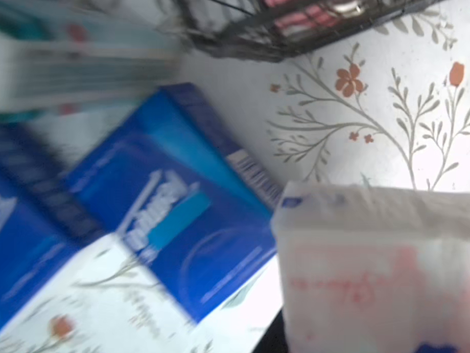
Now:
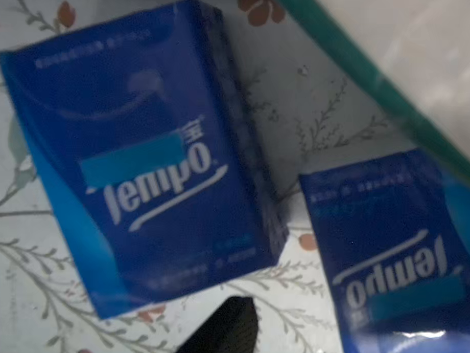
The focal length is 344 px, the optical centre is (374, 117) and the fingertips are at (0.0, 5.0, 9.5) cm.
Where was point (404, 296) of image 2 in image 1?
[171, 223]
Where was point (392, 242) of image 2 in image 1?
[137, 190]
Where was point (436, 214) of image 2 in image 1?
[157, 156]
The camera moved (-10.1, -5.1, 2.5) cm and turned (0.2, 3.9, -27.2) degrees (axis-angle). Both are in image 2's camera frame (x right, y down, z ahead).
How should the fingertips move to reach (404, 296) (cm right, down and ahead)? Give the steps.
Same point in image 1: (171, 223)
Lens distortion: small
Corrected for the turn = (171, 223) rotated by (-0.2, -3.9, 27.2) degrees = (110, 114)
Shift in x = 110 - 404 = -294 px
Pixels from centre = 110 - 374 = -264 px
Depth = (focal length * move right - pixels from centre * move ahead) / shift = (344 * (-10.1) - (-264) * 2.5) / (-294) = (-3474.4 - (-660)) / (-294) = -2814.4 / (-294) = 9.6 cm
Right of the camera ≈ 0.8 cm
Down from the camera ≈ 4.7 cm
Offset = (right, down, depth) - fingertips = (0.8, 4.7, 9.6) - (0.0, 5.0, 9.5) = (0.8, -0.3, 0.1) cm
Between the fingers? yes
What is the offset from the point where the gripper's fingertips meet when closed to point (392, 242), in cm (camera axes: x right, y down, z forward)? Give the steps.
Same point in image 1: (137, 190)
Lens distortion: small
Corrected for the turn = (137, 190) rotated by (-0.2, -3.9, 27.2) degrees = (93, 67)
Shift in x = 93 - 392 = -299 px
Pixels from centre = 93 - 374 = -281 px
Depth = (focal length * move right - pixels from centre * move ahead) / shift = (344 * (-10.1) - (-281) * 2.5) / (-299) = (-3474.4 - (-702.5)) / (-299) = -2771.9 / (-299) = 9.3 cm
Right of the camera ≈ 0.5 cm
Down from the camera ≈ 3.1 cm
Offset = (right, down, depth) - fingertips = (0.5, 3.1, 9.3) - (0.0, 5.0, 9.5) = (0.5, -1.9, -0.2) cm
Between the fingers? no
